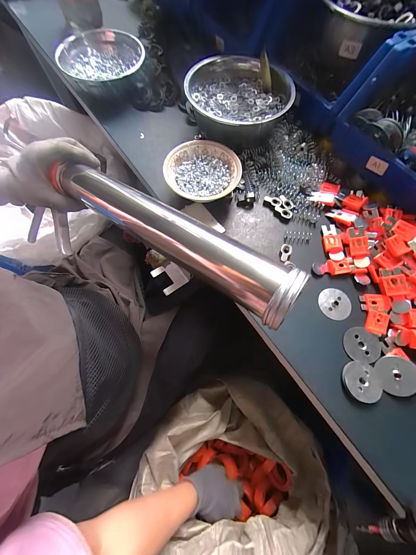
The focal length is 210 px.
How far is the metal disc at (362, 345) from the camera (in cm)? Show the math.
Endpoints: (342, 345), (381, 345)
Actual size ≈ 5.3 cm
Apparent size = 381 - 342 = 39 px
Depth = focal length * actual size / apparent size = 210 * 5.3 / 39 = 28.5 cm
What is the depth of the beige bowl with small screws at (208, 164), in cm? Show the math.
Endpoints: (162, 171), (242, 171)
Actual size ≈ 13.3 cm
Apparent size = 242 - 162 = 80 px
Depth = focal length * actual size / apparent size = 210 * 13.3 / 80 = 34.9 cm
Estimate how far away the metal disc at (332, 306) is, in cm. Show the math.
Endpoints: (318, 304), (351, 304)
Actual size ≈ 4.9 cm
Apparent size = 351 - 318 = 33 px
Depth = focal length * actual size / apparent size = 210 * 4.9 / 33 = 31.2 cm
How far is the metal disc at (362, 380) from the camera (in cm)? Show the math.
Endpoints: (362, 362), (362, 403)
Actual size ≈ 5.2 cm
Apparent size = 403 - 362 = 41 px
Depth = focal length * actual size / apparent size = 210 * 5.2 / 41 = 26.6 cm
